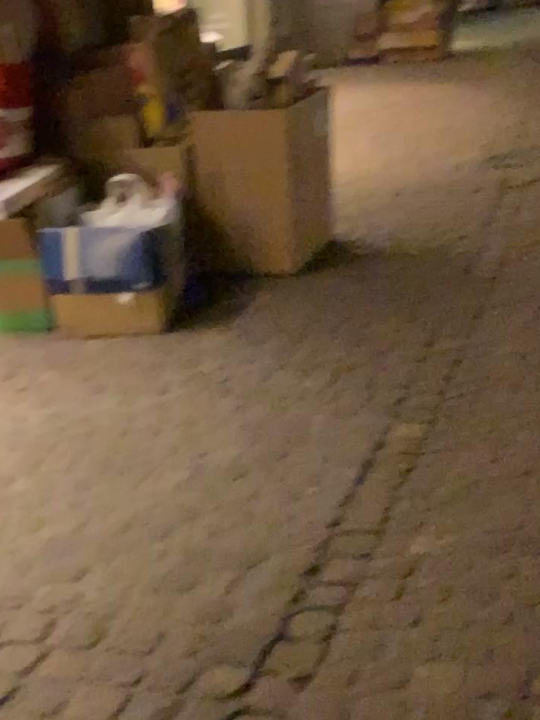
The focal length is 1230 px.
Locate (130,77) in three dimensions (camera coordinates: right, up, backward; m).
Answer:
(-0.53, 1.08, -4.76)

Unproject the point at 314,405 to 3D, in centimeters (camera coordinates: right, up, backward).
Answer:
(13, -13, -352)

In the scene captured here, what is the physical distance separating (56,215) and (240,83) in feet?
3.32

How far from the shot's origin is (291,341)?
4086mm

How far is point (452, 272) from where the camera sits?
462cm

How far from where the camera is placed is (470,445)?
312cm

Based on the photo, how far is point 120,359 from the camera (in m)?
4.06

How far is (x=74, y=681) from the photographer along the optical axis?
2292 millimetres

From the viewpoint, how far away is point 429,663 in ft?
7.27

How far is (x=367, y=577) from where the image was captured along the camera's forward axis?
255 centimetres

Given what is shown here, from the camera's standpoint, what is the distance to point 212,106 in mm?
4822

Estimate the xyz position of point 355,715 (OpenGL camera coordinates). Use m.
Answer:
(0.15, -0.62, -2.10)

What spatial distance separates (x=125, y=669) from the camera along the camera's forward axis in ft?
7.61
